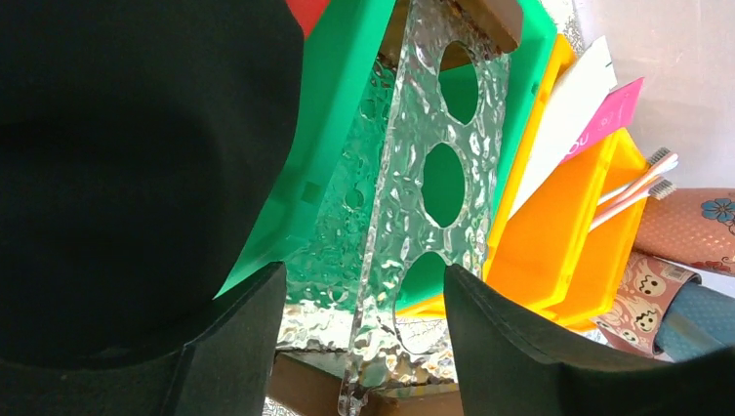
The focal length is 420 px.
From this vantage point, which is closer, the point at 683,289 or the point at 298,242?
the point at 298,242

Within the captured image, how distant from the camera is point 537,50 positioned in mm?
218

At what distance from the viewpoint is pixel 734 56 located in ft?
1.211

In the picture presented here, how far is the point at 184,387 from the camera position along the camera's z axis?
69 mm

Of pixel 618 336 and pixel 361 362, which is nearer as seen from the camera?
pixel 361 362

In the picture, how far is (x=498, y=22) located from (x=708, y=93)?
365 millimetres

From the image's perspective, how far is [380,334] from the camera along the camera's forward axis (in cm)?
14.2

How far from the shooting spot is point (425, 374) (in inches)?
6.00

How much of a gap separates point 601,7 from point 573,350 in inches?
17.10

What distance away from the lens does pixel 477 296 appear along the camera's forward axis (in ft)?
0.359

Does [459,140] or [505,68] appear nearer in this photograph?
[459,140]

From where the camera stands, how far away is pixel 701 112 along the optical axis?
1.423 feet

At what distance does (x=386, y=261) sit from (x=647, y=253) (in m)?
0.378

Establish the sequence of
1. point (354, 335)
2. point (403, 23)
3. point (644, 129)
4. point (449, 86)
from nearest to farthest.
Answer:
point (354, 335), point (403, 23), point (449, 86), point (644, 129)

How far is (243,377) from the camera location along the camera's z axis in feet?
0.330

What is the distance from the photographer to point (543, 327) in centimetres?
8.9

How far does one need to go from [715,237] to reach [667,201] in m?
0.049

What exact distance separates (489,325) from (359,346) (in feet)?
0.181

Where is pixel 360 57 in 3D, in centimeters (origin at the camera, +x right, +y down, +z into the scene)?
(-0.2, -5.1, 14.3)

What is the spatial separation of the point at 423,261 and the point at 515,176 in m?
0.090

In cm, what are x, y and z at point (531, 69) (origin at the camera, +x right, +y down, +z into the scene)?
(8.5, -7.2, 21.8)

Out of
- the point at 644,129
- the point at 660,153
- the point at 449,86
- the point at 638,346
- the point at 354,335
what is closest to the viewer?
the point at 354,335

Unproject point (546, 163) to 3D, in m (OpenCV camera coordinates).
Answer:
(0.107, -0.027, 0.251)
